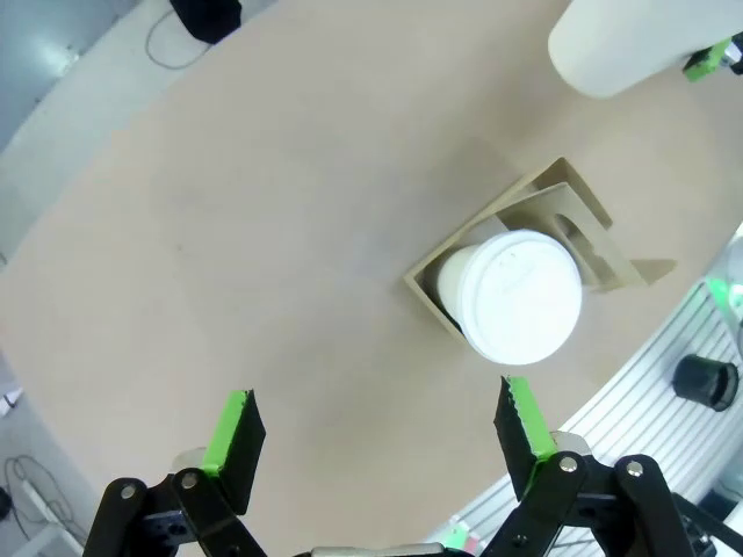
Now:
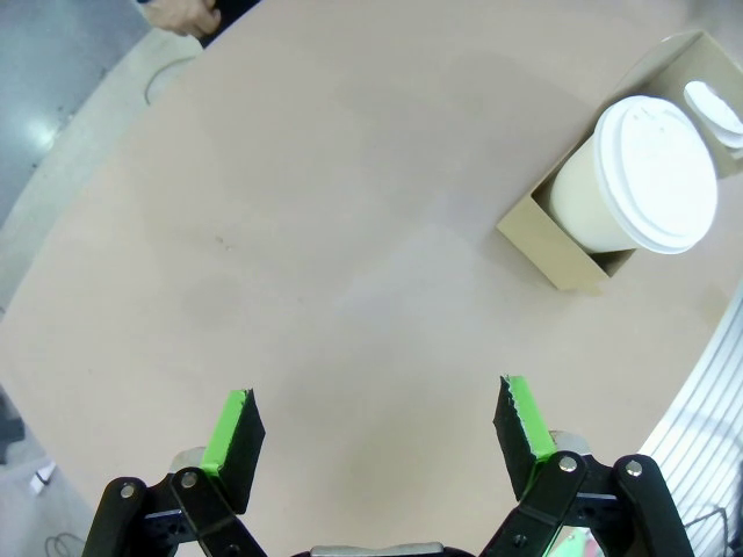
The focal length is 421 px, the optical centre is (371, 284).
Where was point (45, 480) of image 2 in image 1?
[12, 404]
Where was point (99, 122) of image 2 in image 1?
[104, 67]
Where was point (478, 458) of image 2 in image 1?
[361, 460]
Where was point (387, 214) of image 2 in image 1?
[316, 253]
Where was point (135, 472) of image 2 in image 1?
[96, 424]
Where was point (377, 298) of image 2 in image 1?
[297, 322]
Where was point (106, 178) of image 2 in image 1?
[93, 178]
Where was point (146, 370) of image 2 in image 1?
[113, 346]
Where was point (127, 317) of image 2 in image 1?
[101, 301]
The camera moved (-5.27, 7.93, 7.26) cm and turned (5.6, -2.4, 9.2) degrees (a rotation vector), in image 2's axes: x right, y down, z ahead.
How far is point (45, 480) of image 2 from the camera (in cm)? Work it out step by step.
In image 1: (12, 404)
Lens distortion: too large to triangulate
Estimated depth ≈ 125.8 cm
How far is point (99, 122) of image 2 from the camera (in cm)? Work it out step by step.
In image 1: (104, 67)
Lens distortion: too large to triangulate
Estimated depth ≈ 132.3 cm
